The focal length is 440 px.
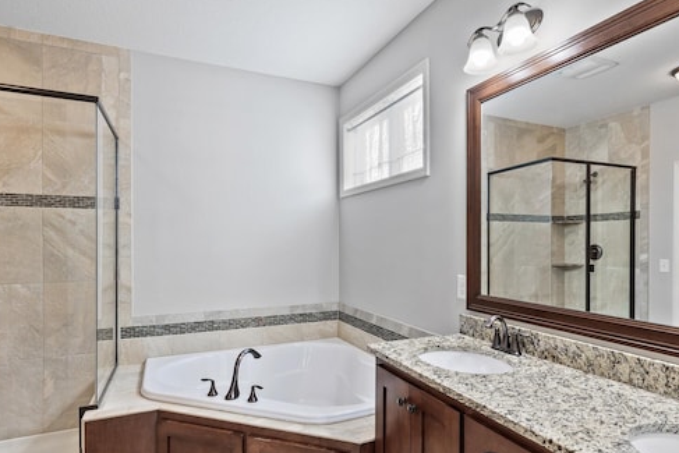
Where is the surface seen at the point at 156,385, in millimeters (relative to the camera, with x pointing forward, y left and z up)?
(2514, 1031, -905)

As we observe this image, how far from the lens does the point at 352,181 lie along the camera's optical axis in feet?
11.0

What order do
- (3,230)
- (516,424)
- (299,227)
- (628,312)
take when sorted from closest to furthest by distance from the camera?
1. (516,424)
2. (628,312)
3. (3,230)
4. (299,227)

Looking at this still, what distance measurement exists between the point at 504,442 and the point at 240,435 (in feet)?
4.63

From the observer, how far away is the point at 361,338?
3086 mm

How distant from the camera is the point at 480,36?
6.05 ft

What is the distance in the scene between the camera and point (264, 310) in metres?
3.30

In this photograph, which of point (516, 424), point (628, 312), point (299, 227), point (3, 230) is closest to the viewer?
point (516, 424)

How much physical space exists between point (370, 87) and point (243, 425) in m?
2.23

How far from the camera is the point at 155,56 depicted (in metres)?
3.07

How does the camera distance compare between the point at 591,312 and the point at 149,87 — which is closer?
the point at 591,312

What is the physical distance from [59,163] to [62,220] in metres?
0.36

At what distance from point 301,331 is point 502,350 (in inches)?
77.3

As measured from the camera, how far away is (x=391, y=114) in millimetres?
2838

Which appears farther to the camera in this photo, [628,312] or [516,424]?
[628,312]

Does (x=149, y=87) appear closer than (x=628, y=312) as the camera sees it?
No

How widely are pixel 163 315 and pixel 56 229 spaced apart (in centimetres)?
84

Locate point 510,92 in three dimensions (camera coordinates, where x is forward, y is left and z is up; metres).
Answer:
(1.82, -0.72, 0.56)

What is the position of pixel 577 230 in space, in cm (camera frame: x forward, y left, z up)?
(152, -86, -2)

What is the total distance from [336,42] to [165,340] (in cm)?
227

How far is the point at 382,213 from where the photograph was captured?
2.86 meters

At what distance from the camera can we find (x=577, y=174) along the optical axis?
1.51m

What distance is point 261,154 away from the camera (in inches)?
132
